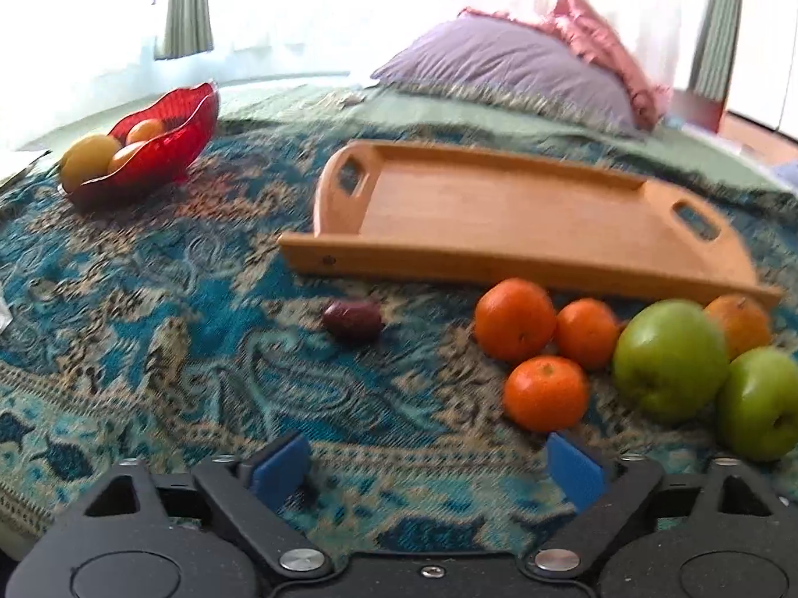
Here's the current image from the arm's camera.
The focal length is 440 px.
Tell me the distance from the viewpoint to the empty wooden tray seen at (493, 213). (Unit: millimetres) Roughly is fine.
347 mm.
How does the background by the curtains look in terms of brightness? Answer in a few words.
Very bright and overexposed
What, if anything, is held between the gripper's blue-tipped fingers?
The gripper is not holding anything.
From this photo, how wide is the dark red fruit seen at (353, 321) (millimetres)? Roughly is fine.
31 mm.
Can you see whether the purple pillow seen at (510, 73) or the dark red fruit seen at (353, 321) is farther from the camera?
The purple pillow.
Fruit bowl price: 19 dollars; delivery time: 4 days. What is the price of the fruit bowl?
The fruit bowl costs 19 dollars.
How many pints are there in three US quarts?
There are six pints in three US quarts.
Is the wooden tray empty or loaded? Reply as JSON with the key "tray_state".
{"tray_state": "empty"}
